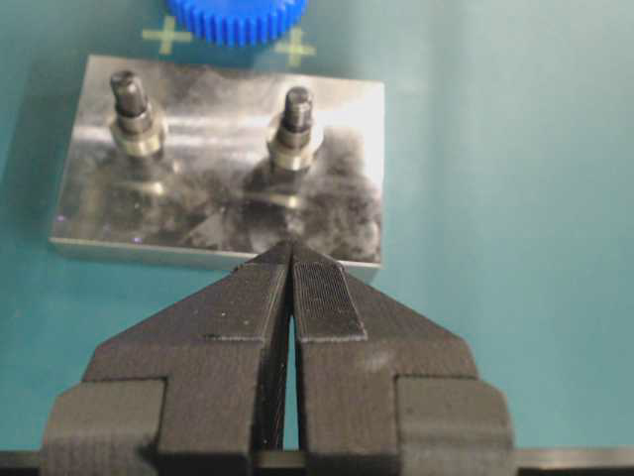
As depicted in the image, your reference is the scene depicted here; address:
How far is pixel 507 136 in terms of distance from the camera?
338 millimetres

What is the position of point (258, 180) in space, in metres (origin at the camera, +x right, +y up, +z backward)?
(-0.022, 0.025, -0.295)

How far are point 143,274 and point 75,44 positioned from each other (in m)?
0.136

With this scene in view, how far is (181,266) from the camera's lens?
29.4 centimetres

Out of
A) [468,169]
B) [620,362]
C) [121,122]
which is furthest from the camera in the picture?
[468,169]

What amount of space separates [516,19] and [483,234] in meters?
0.140

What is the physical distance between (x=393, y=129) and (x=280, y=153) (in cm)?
8.4

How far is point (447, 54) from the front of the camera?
13.95 inches

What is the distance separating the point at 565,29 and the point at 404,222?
0.163 metres

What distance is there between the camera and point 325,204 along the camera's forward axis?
29.2 cm

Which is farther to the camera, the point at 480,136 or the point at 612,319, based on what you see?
the point at 480,136

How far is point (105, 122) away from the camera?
29.8 cm

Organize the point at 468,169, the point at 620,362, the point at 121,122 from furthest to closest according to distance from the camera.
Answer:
the point at 468,169, the point at 620,362, the point at 121,122

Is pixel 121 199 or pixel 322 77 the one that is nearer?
pixel 121 199

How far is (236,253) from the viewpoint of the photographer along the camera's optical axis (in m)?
0.280

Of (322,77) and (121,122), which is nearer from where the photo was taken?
(121,122)

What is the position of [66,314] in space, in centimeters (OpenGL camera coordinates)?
(-10.8, -3.7, -28.5)

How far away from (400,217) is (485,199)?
0.046 m

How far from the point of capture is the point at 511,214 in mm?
321

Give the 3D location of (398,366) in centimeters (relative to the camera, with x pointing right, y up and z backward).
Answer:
(1.2, -1.7, -8.1)

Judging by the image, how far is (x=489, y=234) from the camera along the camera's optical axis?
316 mm

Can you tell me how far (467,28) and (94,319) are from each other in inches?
10.13

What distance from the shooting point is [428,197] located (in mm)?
320
